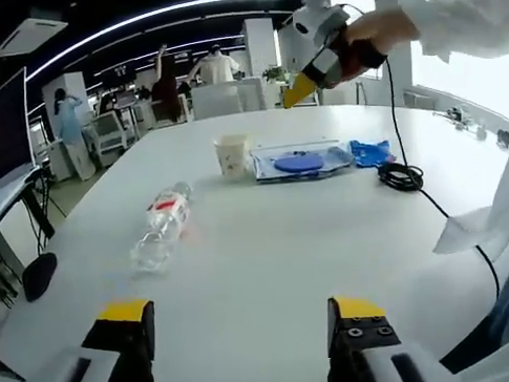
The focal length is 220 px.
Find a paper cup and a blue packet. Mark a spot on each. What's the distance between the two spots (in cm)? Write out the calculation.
Paper cup: pixel (234, 154), depth ≈ 40.4 cm
Blue packet: pixel (302, 161), depth ≈ 46.3 cm
Offset across the image ≈ 14.6 cm
Depth offset = 46.3 - 40.4 = 5.9 cm
Distance = √(offset across the image² + depth offset²) = √(14.6² + 5.9²) = 15.7 cm
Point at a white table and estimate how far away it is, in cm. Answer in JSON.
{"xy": [255, 258], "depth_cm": 26.6}
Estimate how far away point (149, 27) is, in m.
3.65
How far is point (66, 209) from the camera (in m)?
2.23
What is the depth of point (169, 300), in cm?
22.6
